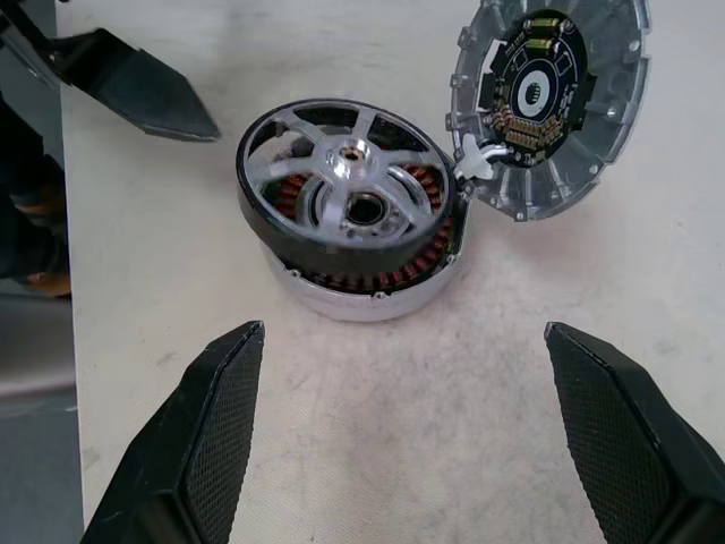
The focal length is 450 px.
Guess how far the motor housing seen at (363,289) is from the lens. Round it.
7 inches
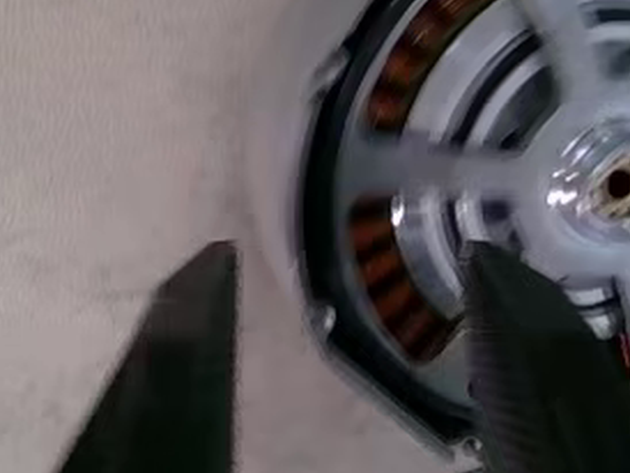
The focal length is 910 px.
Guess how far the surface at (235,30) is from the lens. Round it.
5 inches
